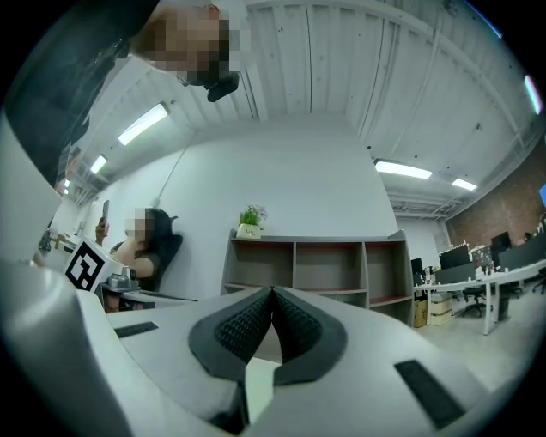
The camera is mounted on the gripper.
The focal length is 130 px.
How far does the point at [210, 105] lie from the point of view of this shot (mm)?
about 1311 millimetres
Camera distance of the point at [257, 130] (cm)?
about 129.7 centimetres
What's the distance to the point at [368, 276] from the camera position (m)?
about 0.543 metres
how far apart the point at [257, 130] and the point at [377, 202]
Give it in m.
about 1.371 metres
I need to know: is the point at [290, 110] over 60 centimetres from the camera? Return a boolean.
true
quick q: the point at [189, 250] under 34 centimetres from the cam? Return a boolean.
false
